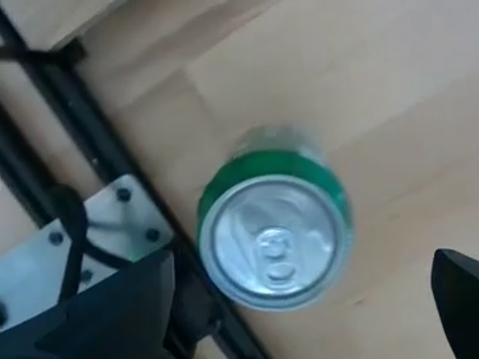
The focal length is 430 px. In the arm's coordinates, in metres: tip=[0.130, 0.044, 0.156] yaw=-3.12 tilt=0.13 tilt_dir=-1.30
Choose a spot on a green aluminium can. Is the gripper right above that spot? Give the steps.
Green aluminium can: pixel (273, 202)
Where the gripper would land: (290, 215)
Gap right in the image ≈ -0.007 m
Gap up in the image ≈ 0.005 m
Image right, in the arm's axes = (cos(yaw), sin(yaw)) = (cos(-3.12), sin(-3.12)) = (-1.000, -0.022)
Image up, in the arm's axes = (-sin(yaw), cos(yaw)) = (0.022, -1.000)
Move = gap right × image right + gap up × image up = -0.007 × (-1.000, -0.022) + 0.005 × (0.022, -1.000) = (0.007, -0.005) m
Target = tip + move = (0.130, 0.044) + (0.007, -0.005) = (0.137, 0.039) m
Length of the move = √(0.007² + (-0.005)²) = 0.009 m
Lined up (within 0.02 m)? 0.009 < 0.02, so yes
